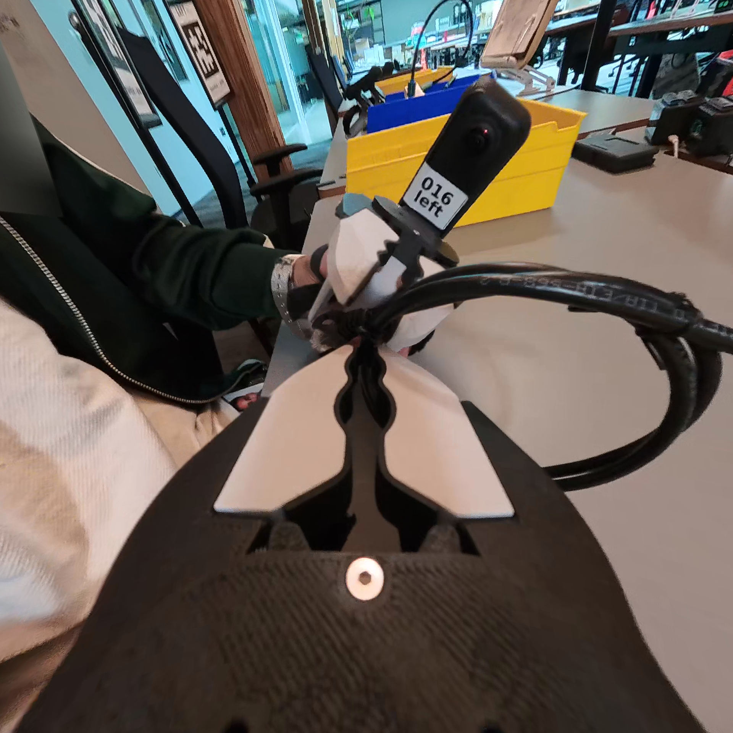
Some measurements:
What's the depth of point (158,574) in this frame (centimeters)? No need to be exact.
5
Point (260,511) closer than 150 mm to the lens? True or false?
true
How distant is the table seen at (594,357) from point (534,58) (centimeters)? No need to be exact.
468
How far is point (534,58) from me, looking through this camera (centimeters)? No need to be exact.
323
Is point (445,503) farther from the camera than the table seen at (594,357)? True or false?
false
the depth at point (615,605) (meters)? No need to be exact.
0.05
